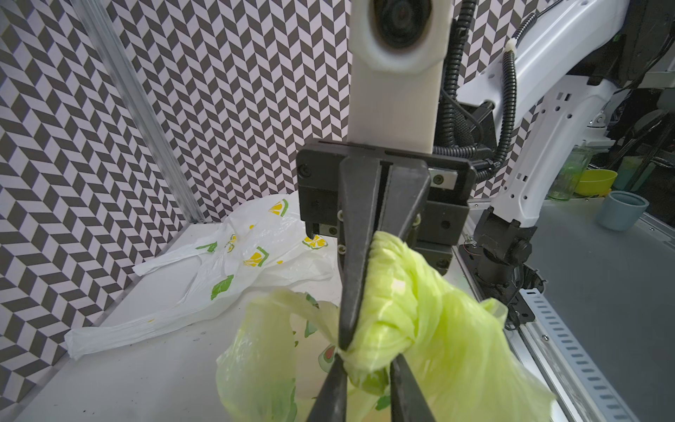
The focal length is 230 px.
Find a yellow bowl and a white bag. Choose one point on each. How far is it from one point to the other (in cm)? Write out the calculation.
Yellow bowl: at (596, 180), depth ≈ 66.3 cm
White bag: at (258, 251), depth ≈ 50.2 cm
Gap in the image plane ≈ 90.0 cm
Depth gap = 66.3 - 50.2 = 16.1 cm
Distance = sqrt(gap in the image plane^2 + depth gap^2) = sqrt(90.0^2 + 16.1^2) = 91.4 cm
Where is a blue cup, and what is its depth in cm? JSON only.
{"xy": [624, 205], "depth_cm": 53.8}
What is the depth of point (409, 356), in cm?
9.3
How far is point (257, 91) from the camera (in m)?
0.543
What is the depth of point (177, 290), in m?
0.482
